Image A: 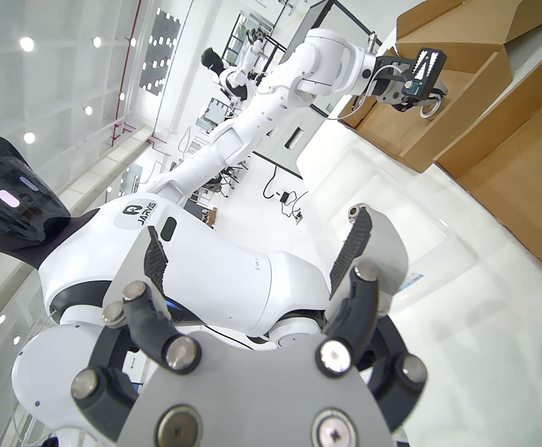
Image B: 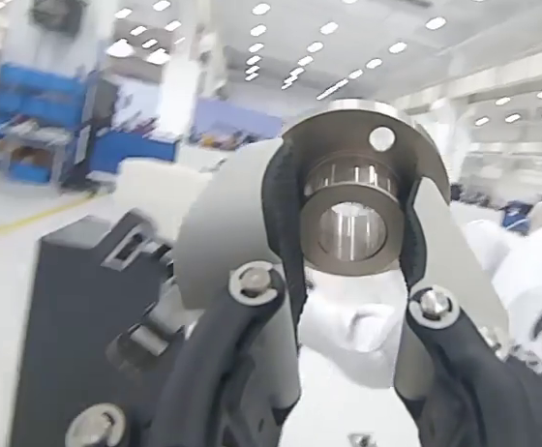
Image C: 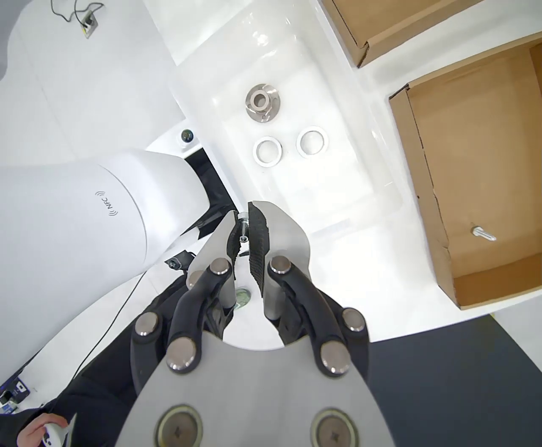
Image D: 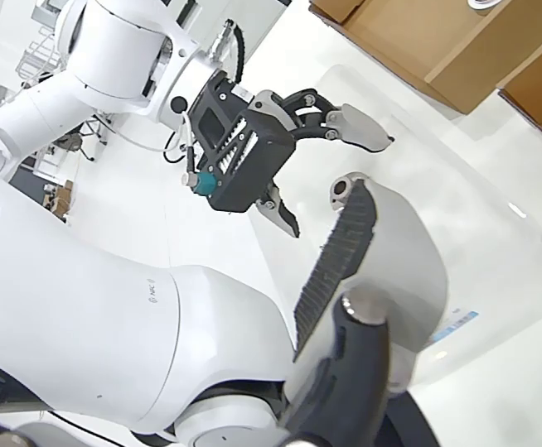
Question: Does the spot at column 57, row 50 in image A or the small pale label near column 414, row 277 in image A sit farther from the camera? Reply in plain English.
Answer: Out of the spot at column 57, row 50 in image A and the small pale label near column 414, row 277 in image A, the one further from the camera is the spot at column 57, row 50 in image A.

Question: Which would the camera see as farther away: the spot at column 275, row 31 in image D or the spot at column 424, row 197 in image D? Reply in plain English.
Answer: Comparing the spot at column 275, row 31 in image D with the spot at column 424, row 197 in image D, the object at greater depth is the spot at column 275, row 31 in image D.

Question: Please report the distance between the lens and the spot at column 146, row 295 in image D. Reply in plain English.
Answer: The camera is separated from the spot at column 146, row 295 in image D by 0.48m.

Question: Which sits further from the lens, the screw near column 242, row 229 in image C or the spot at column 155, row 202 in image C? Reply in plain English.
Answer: Of the spot at column 155, row 202 in image C and the screw near column 242, row 229 in image C, the one with the larger depth is the spot at column 155, row 202 in image C.

